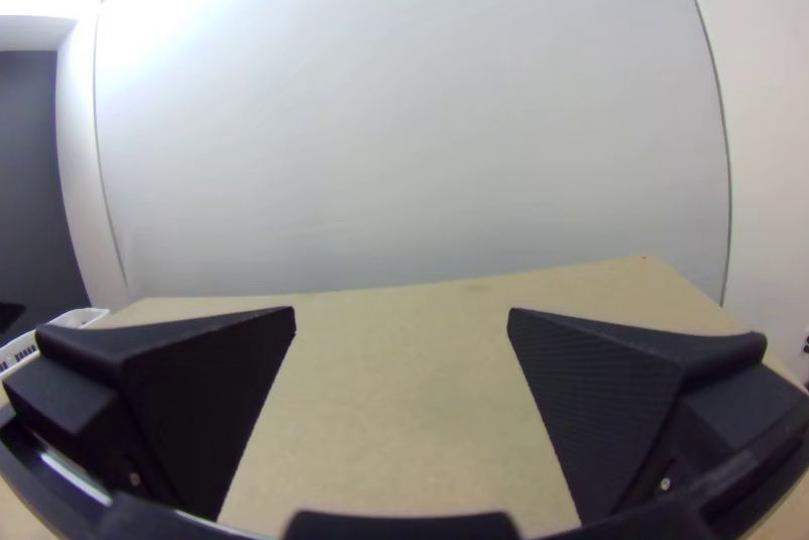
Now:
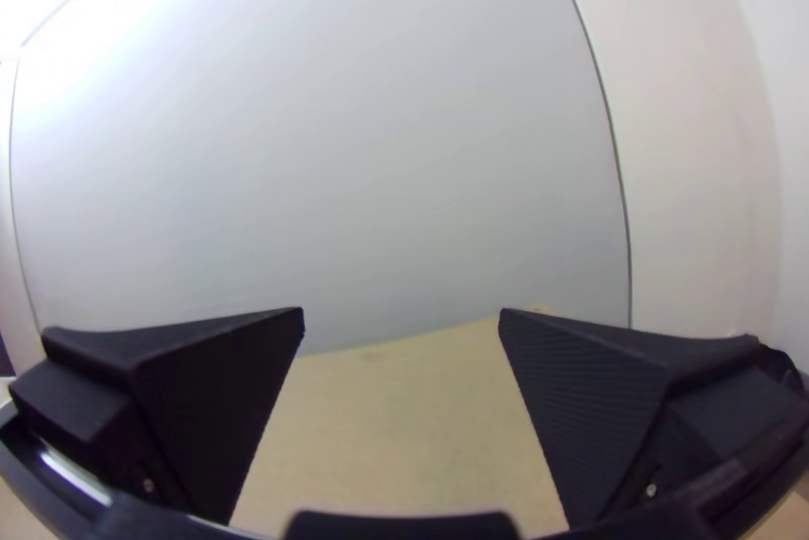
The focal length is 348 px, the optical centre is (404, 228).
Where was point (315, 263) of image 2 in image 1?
[419, 191]
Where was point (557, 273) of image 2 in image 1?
[661, 225]
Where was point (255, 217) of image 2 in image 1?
[359, 142]
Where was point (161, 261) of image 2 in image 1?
[256, 188]
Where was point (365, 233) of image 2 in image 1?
[474, 163]
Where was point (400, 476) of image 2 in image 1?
[501, 411]
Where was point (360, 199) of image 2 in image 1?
[470, 127]
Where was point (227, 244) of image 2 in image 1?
[327, 170]
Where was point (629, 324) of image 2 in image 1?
[722, 294]
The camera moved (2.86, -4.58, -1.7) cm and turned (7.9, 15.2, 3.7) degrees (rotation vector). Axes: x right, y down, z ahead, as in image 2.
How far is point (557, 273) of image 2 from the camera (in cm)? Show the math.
Match in image 1: (661, 225)
Lens distortion: too large to triangulate
Depth ≈ 70.4 cm
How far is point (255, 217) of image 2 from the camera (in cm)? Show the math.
Match in image 1: (359, 142)
Lens distortion: too large to triangulate
Depth ≈ 66.1 cm
